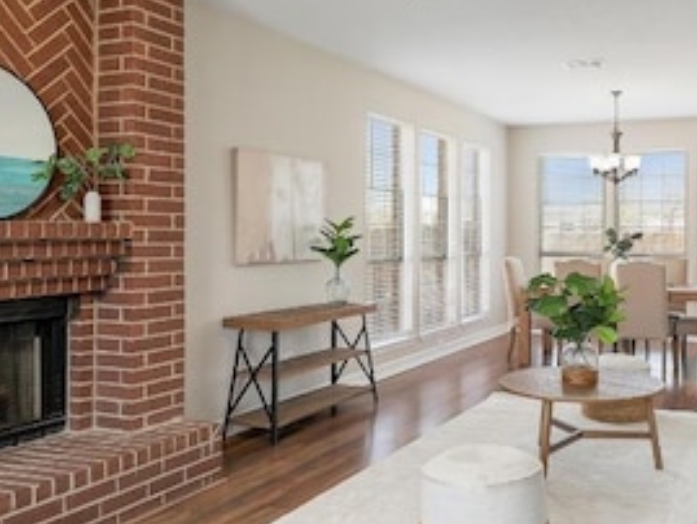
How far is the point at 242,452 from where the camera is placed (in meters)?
4.59

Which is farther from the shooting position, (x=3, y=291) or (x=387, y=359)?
(x=387, y=359)

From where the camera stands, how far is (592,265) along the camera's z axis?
7235mm

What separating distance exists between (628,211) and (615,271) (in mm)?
2930

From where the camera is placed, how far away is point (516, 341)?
7117 mm

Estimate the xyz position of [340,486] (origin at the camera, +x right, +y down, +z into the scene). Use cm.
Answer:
(-1, 110, 383)

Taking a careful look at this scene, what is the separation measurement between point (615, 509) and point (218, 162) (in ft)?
10.3

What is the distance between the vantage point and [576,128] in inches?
356

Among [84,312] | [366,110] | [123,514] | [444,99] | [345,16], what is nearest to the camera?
[123,514]

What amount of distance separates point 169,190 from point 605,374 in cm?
248

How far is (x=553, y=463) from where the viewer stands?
12.8 ft

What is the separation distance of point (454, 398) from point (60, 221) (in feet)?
10.1

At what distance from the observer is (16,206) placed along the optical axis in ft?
12.5

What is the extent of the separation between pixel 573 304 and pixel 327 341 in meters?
2.57

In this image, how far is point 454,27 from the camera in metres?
5.09

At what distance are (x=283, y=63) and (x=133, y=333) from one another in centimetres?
234

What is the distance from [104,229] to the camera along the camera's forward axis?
13.0ft

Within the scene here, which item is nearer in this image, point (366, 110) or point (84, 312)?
point (84, 312)

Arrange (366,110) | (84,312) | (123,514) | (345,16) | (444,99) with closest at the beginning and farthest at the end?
(123,514), (84,312), (345,16), (366,110), (444,99)

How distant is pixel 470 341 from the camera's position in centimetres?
829

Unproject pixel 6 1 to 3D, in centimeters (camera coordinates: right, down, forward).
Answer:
(-144, -113, 383)

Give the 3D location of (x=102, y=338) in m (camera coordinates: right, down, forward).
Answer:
(-1.18, 0.39, 4.20)

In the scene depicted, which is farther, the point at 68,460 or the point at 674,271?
the point at 674,271
